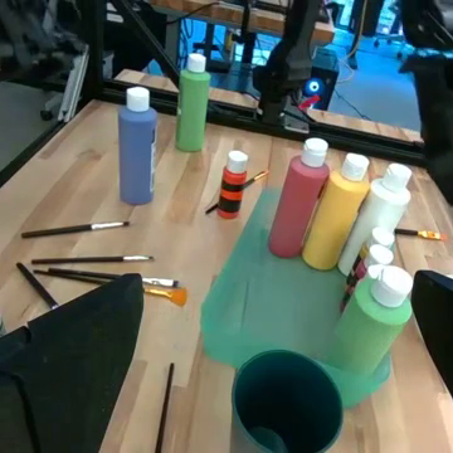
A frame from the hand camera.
1. To find the purple bottle @ (x=135, y=115) in the image after spotting the pink paint bottle @ (x=308, y=171), should I look left or right? Return JSON.
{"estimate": "left"}
2. After rotating this photo by 360 degrees, is the pink paint bottle @ (x=308, y=171) to the left or right of the purple bottle @ (x=135, y=115)? Return JSON.
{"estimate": "right"}
3. Scanning the photo bottom row first and moving up, which gets encountered earlier, the purple bottle @ (x=135, y=115) or the yellow bottle @ (x=345, y=190)? Return JSON.
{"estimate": "the yellow bottle"}
